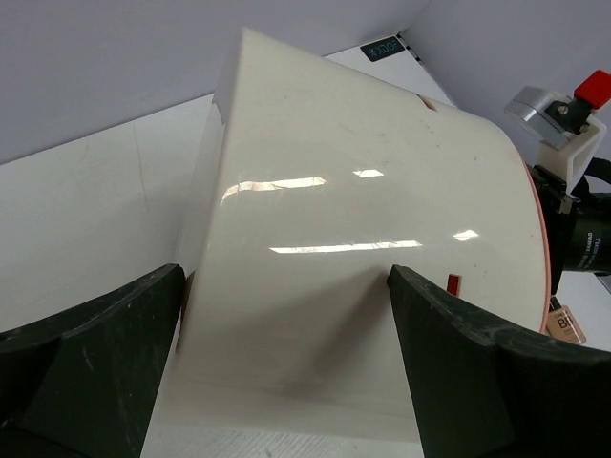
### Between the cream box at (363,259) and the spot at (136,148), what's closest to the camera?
The cream box at (363,259).

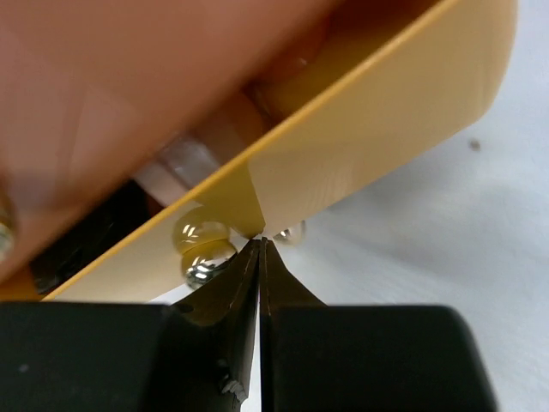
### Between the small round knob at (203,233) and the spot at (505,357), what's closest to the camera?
The small round knob at (203,233).

